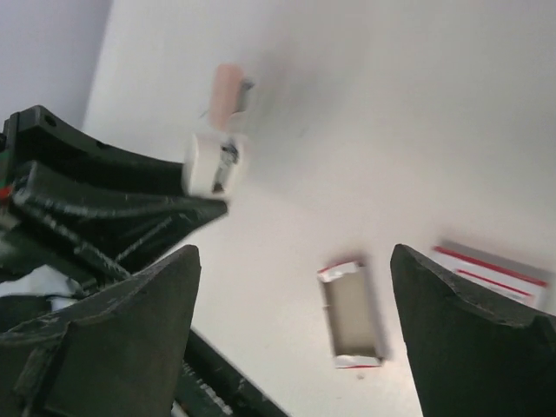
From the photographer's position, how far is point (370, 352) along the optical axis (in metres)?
0.27

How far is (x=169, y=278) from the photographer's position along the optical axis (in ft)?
0.38

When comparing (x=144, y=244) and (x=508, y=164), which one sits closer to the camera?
(x=508, y=164)

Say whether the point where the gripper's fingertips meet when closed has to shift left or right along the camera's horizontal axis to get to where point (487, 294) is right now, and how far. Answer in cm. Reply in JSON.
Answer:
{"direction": "right", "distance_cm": 4.6}

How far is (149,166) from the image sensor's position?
0.26m

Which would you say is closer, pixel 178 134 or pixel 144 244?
pixel 144 244

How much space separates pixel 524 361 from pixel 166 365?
0.09 meters

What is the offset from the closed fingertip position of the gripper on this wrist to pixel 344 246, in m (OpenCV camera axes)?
(0.046, 0.013, 0.146)

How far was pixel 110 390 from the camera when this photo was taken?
0.260ft

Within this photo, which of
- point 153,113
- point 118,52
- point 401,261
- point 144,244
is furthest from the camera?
point 118,52

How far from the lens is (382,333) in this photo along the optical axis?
269 mm

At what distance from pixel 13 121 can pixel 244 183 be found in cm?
19.8

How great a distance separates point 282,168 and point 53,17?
0.53 metres

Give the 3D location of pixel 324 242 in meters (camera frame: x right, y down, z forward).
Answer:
(0.039, 0.028, 0.308)

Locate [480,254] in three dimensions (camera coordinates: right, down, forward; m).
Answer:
(0.130, 0.030, 0.230)

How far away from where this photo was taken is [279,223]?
34.2cm

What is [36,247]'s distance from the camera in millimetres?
208

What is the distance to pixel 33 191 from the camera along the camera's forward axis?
18.7 cm

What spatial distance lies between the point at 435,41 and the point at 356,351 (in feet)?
0.77

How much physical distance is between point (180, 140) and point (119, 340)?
0.40 metres

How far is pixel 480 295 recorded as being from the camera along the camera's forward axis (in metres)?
0.09

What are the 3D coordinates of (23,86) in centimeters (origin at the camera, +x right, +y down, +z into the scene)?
(-40.6, -19.6, 61.8)

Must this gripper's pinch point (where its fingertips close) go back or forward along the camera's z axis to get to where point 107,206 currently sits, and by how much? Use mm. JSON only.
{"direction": "forward", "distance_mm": 66}

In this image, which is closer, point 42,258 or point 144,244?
point 42,258

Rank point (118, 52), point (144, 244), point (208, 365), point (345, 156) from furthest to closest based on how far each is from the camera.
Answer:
point (118, 52) > point (208, 365) > point (345, 156) > point (144, 244)

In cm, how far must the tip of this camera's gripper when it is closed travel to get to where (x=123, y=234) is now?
14.0

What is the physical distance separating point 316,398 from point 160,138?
353 mm
